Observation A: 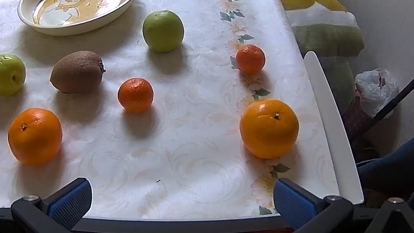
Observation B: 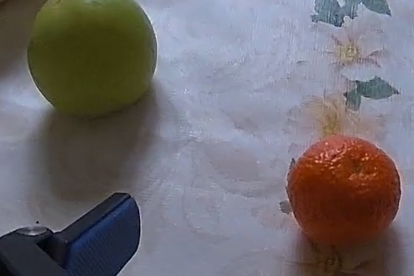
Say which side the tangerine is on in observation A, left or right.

left

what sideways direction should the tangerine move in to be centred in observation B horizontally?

left

